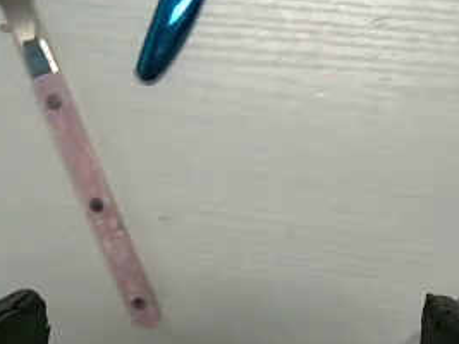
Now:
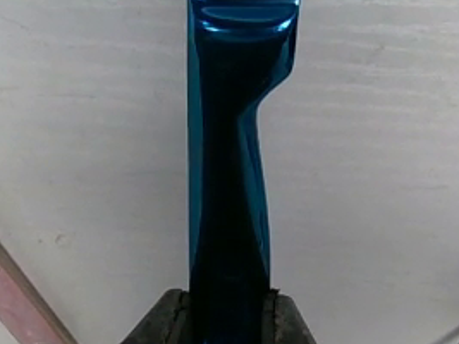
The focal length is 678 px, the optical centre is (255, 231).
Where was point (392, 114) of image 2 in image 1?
[390, 141]
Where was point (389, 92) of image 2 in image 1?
[388, 126]
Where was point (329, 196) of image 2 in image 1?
[349, 197]
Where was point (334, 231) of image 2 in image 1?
[352, 224]
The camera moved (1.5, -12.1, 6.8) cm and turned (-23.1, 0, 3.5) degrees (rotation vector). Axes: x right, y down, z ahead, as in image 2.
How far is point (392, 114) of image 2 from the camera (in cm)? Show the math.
In image 1: (390, 141)
Lens distortion: small
Without the rotation = (390, 141) rotated by (23.1, 0, -3.5) degrees = (395, -181)
Disparity in y = -181 - 114 = -295 px
Pixels from centre = -181 - 231 = -412 px
Depth = (focal length × move down - pixels from centre × move ahead) / disparity = (678 × (-12.1) - (-412) × 6.8) / (-295) = (-8203.8 - (-2801.6)) / (-295) = -5402.2 / (-295) = 18.3 cm
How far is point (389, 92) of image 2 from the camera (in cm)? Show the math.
In image 1: (388, 126)
Lens distortion: small
Without the rotation = (388, 126) rotated by (23.1, 0, -3.5) degrees = (393, -201)
Disparity in y = -201 - 92 = -293 px
Pixels from centre = -201 - 231 = -432 px
Depth = (focal length × move down - pixels from centre × move ahead) / disparity = (678 × (-12.1) - (-432) × 6.8) / (-293) = (-8203.8 - (-2937.6)) / (-293) = -5266.2 / (-293) = 18.0 cm
